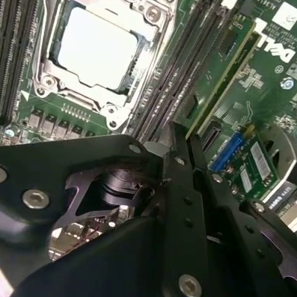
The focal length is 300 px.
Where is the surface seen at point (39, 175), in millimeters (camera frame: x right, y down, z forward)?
(-29, 7, 79)

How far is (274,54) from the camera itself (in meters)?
0.186

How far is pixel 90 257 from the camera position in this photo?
0.221ft

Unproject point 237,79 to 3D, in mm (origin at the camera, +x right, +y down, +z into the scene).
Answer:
(60, -46, 197)

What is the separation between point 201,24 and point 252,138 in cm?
7.9

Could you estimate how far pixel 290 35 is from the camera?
17.9 centimetres

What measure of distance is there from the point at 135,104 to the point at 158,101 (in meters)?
0.016

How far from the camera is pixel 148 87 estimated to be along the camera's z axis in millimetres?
204

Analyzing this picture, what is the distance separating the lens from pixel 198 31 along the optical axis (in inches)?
7.19

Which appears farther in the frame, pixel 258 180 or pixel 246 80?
pixel 246 80

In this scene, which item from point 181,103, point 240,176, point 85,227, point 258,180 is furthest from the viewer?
point 85,227

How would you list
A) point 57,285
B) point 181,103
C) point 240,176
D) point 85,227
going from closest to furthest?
point 57,285, point 240,176, point 181,103, point 85,227

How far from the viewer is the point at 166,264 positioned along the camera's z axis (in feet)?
0.213

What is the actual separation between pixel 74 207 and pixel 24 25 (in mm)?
146

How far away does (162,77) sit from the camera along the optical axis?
0.656 ft

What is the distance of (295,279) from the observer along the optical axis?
9.5cm

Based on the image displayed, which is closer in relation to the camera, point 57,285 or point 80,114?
point 57,285

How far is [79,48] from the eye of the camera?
0.190 meters

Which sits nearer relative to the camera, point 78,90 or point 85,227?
point 78,90

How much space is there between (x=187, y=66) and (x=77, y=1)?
76 millimetres

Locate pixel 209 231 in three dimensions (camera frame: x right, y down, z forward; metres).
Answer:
(0.022, 0.029, 0.103)

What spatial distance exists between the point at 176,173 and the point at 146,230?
3.7cm
